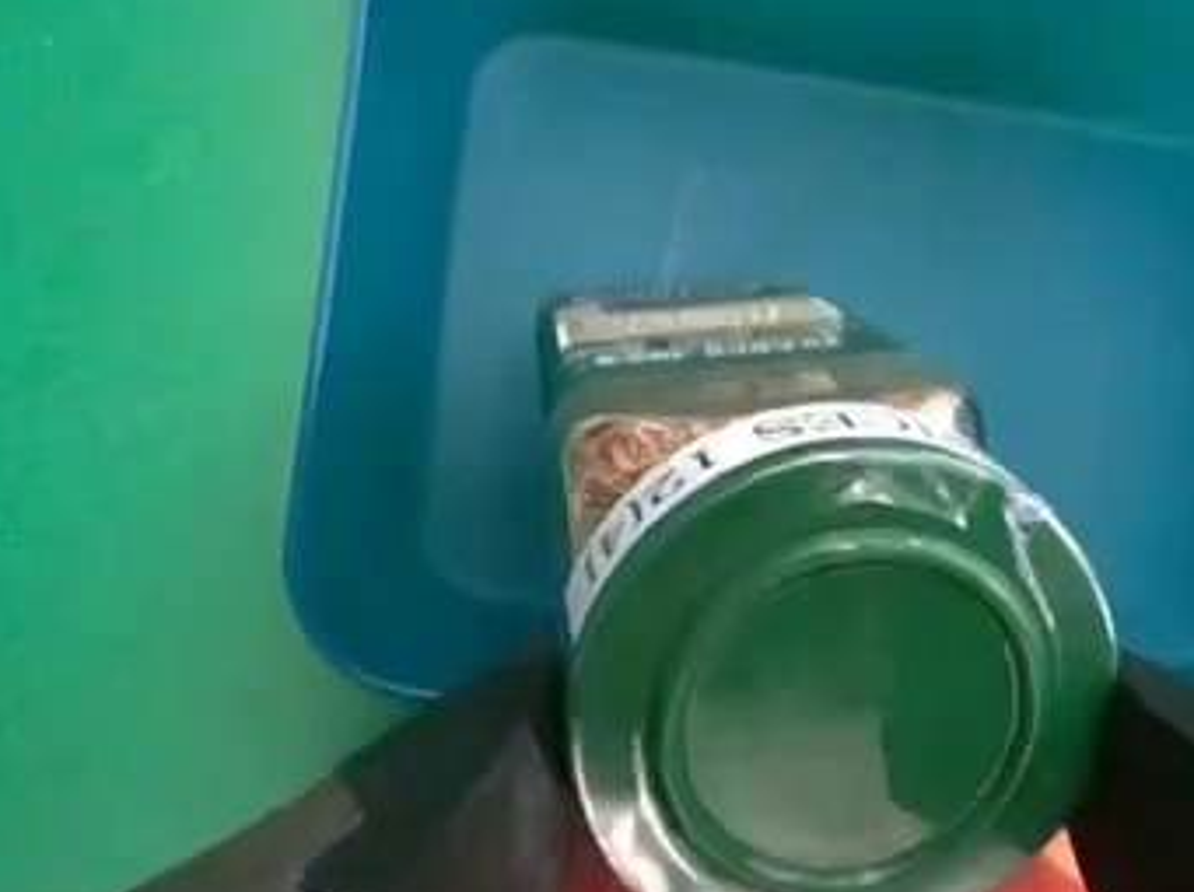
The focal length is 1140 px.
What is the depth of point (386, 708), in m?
0.210
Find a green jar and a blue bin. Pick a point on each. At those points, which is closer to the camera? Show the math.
Green jar: at (842, 613), depth ≈ 8.8 cm
Blue bin: at (1153, 141), depth ≈ 23.2 cm
Compare the depths: 8.8 < 23.2
Answer: green jar
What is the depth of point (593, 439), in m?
0.111
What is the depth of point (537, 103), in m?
0.214
